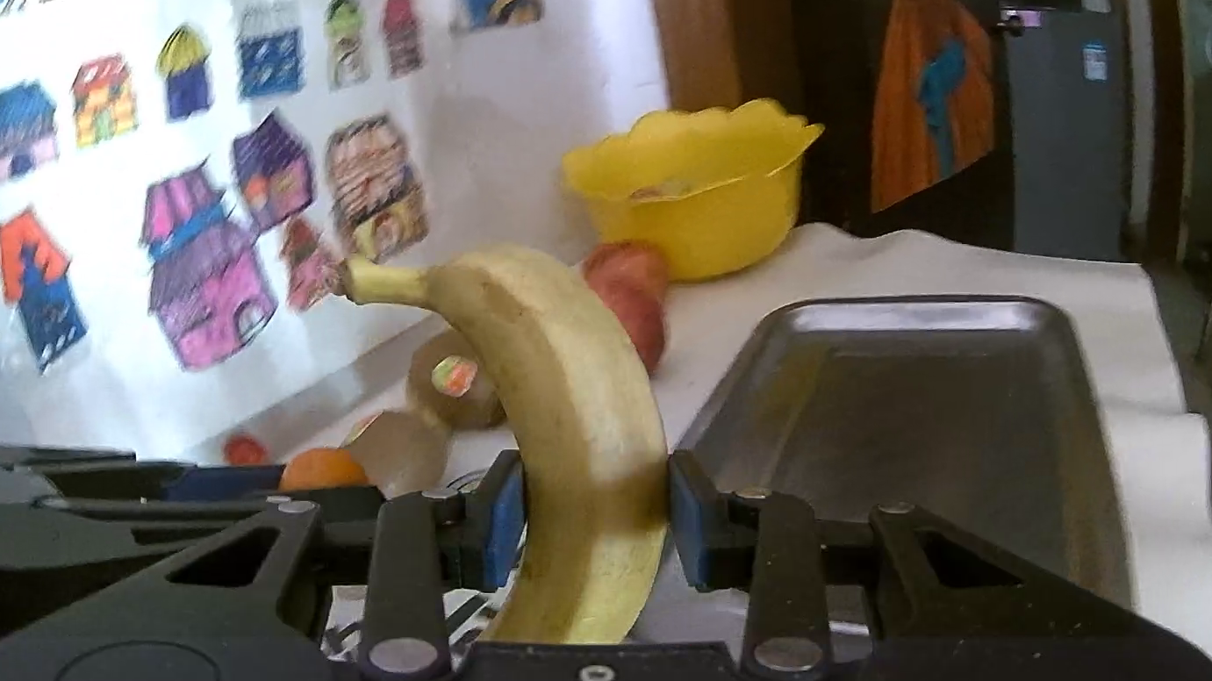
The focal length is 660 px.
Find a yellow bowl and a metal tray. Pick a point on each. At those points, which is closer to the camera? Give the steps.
Yellow bowl: at (719, 200), depth ≈ 45.6 cm
Metal tray: at (952, 406), depth ≈ 30.1 cm
Compare the depths: 30.1 < 45.6
Answer: metal tray
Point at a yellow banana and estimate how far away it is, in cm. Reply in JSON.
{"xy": [562, 362], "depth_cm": 12.6}
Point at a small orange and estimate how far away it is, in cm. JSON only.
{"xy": [314, 469], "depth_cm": 19.9}
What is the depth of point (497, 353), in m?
0.131
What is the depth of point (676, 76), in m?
0.612
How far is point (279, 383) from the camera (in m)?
0.367
